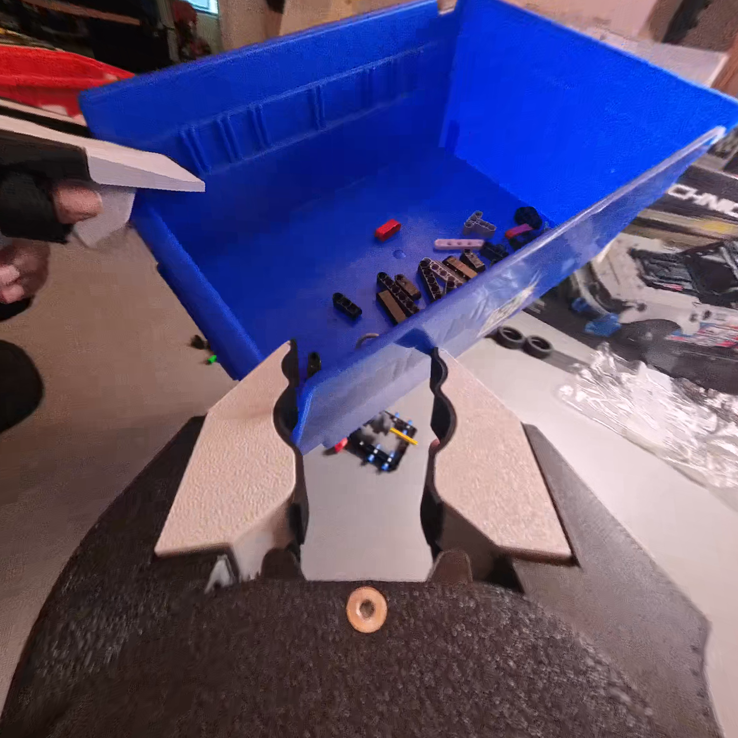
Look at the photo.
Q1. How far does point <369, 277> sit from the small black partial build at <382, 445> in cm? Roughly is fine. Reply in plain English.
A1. The straight-line distance between the small black partial build at <382, 445> and point <369, 277> is 18 cm.

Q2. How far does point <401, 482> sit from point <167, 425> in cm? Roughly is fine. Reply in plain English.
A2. The straight-line distance between point <167, 425> and point <401, 482> is 23 cm.

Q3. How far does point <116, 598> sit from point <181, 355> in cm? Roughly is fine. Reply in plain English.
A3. The straight-line distance between point <181, 355> and point <116, 598> is 37 cm.

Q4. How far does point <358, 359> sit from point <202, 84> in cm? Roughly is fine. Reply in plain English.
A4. The straight-line distance between point <202, 84> and point <358, 359> is 20 cm.

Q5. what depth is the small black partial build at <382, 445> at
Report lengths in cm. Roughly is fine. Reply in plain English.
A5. The distance from the camera to the small black partial build at <382, 445> comes out to 34 cm.

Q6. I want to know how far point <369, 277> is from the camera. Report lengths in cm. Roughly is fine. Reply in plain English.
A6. Along the camera's viewing axis, point <369, 277> is 25 cm out.

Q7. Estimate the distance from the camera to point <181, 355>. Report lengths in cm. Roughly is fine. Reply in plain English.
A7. The depth of point <181, 355> is 38 cm.

